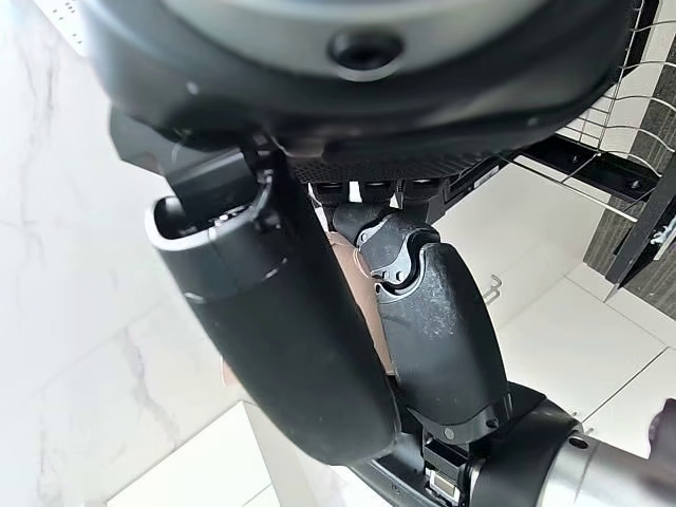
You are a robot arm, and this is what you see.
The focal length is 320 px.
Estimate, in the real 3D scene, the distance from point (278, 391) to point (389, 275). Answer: 65 millimeters.
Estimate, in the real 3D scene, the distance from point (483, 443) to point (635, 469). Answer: 47 millimeters.
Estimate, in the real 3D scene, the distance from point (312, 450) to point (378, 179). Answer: 74 millimeters.
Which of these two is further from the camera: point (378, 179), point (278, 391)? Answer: Point (378, 179).
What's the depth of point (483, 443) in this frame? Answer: 113 millimeters.
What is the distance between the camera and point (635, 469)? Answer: 100 millimeters.
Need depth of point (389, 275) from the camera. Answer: 120 millimeters.
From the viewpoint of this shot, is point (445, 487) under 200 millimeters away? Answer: Yes.
